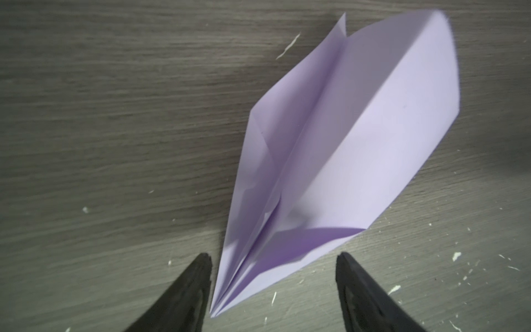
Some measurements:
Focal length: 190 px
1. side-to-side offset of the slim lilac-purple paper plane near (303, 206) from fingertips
right 1.7 cm
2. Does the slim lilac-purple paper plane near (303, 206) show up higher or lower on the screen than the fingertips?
higher
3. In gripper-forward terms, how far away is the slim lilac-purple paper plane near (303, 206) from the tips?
approx. 1.4 cm
